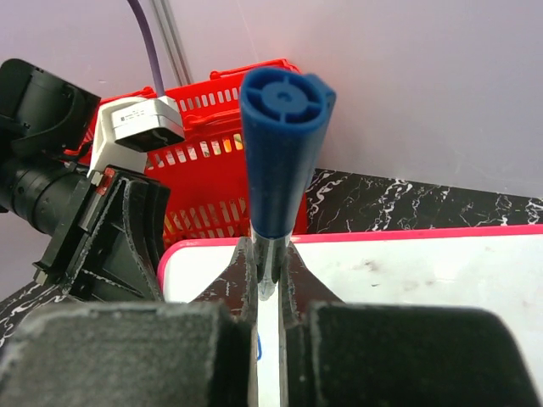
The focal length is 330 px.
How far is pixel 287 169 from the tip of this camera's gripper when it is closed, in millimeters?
97

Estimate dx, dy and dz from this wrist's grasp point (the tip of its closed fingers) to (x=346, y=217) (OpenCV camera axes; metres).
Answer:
(0.128, -0.001, 0.439)

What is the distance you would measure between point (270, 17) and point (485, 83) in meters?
0.394

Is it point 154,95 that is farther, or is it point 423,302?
point 154,95

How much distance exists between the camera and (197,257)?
25.3 centimetres

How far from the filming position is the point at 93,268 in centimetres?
24.7

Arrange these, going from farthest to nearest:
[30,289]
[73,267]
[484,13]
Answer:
[30,289], [484,13], [73,267]

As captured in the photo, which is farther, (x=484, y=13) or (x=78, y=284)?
(x=484, y=13)

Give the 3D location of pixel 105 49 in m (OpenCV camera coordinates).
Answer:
(-0.356, -0.331, 0.690)

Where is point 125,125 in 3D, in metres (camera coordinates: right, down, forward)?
(-0.108, -0.058, 0.237)

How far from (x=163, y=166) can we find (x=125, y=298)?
245 millimetres

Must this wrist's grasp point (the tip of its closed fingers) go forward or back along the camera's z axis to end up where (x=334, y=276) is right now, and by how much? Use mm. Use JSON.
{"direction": "forward", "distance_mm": 70}

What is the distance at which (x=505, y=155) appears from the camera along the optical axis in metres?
0.525

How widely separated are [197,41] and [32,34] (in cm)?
31.7

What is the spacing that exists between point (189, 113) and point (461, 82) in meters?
0.502

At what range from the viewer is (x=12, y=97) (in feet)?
0.818

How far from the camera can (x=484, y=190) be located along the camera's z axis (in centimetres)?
57.3

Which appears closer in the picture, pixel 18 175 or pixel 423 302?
pixel 423 302

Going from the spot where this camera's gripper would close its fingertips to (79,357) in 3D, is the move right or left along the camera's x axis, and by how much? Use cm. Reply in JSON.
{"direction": "left", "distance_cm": 1.7}

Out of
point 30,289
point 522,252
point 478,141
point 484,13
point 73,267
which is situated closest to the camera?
point 522,252

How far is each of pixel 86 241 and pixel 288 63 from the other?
20.32 inches

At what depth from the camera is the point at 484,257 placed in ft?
0.658

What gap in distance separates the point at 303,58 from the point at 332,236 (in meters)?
0.512

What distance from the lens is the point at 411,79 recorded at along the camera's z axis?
544 mm

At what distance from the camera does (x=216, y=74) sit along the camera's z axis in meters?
0.663

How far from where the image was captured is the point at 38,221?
25.6cm

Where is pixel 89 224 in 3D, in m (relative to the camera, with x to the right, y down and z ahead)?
(-0.134, 0.012, 0.238)
